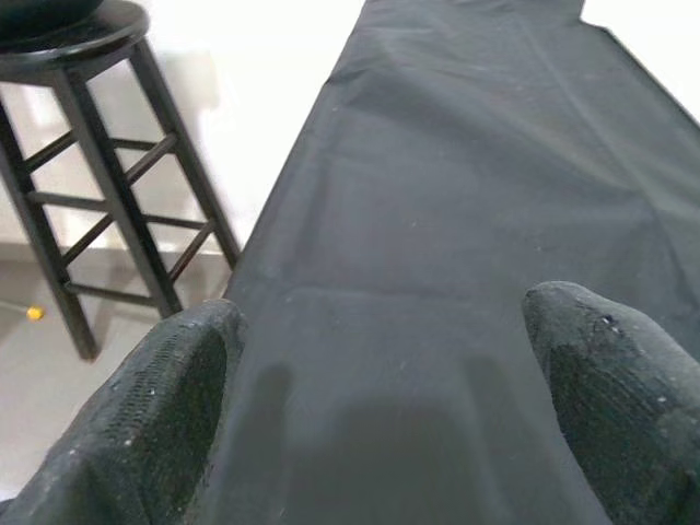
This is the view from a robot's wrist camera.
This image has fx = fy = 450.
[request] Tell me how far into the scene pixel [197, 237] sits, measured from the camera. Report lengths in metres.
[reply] 0.926 m
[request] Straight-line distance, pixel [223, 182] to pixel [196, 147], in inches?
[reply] 3.7 in
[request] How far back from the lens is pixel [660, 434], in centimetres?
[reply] 6.2 cm
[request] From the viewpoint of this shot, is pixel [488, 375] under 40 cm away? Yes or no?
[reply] yes
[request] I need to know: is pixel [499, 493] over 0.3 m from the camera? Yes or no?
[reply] no
